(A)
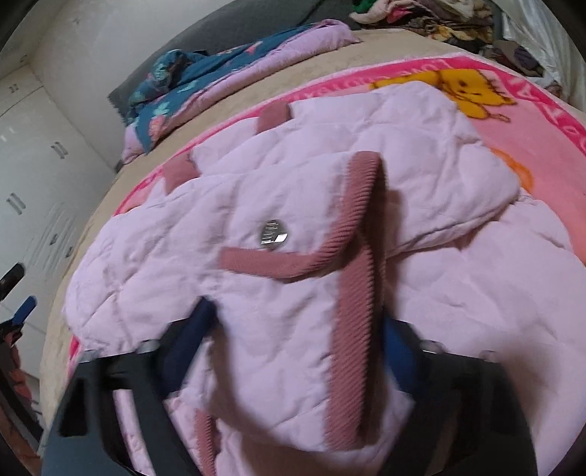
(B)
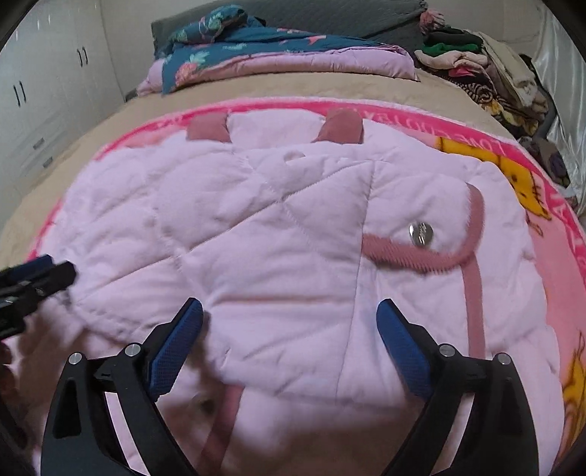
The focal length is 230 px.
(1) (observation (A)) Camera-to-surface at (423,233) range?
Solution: Approximately 11.2 cm.
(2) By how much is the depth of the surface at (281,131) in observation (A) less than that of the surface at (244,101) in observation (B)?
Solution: 23.4 cm.
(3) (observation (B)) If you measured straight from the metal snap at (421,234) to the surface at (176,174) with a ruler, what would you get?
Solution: Approximately 15.4 cm.
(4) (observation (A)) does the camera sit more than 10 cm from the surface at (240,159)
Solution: Yes.
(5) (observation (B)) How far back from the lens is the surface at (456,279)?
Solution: Approximately 9.4 cm.
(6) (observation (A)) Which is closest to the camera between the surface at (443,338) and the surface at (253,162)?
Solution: The surface at (443,338).
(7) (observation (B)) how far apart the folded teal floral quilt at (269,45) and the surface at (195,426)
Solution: Approximately 123.9 cm.
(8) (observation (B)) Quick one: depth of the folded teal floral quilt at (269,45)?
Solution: Approximately 80.6 cm.
